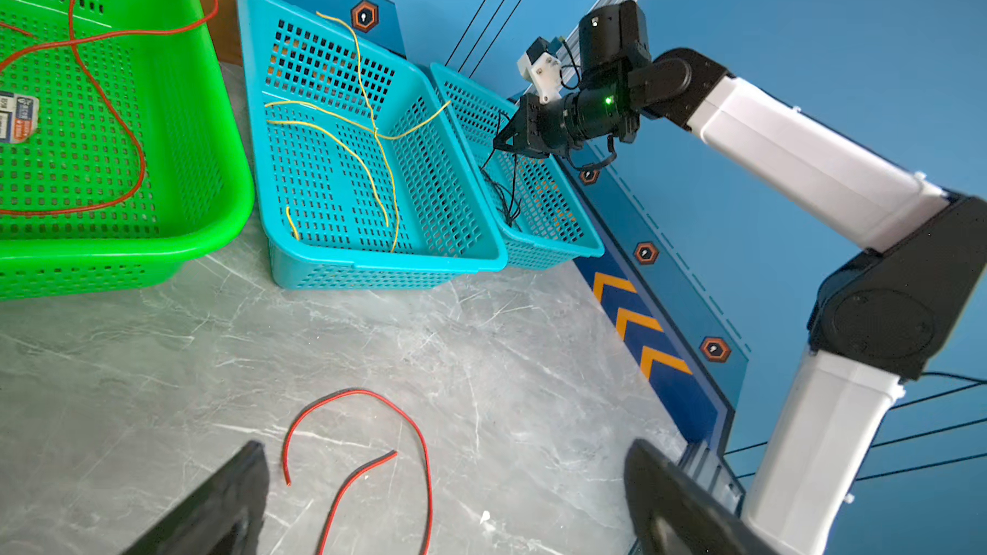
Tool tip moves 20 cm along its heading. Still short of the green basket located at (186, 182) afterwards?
yes
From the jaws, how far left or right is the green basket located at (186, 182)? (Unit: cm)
22.9 cm to the left
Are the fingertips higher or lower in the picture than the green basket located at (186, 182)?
lower
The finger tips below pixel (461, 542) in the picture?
no
